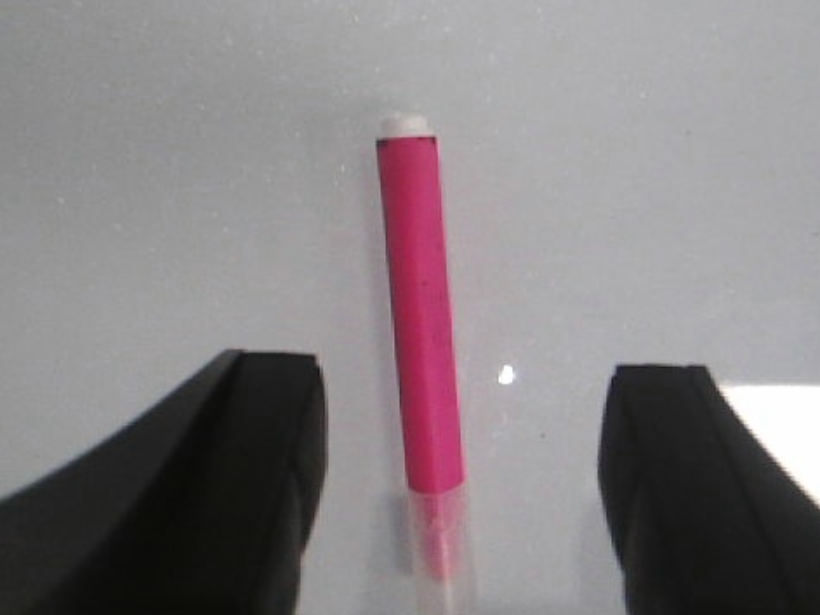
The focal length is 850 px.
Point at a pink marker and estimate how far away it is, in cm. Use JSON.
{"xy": [414, 249], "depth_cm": 21.3}
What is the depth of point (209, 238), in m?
0.226
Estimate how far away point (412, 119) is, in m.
0.223
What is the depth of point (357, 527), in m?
0.232
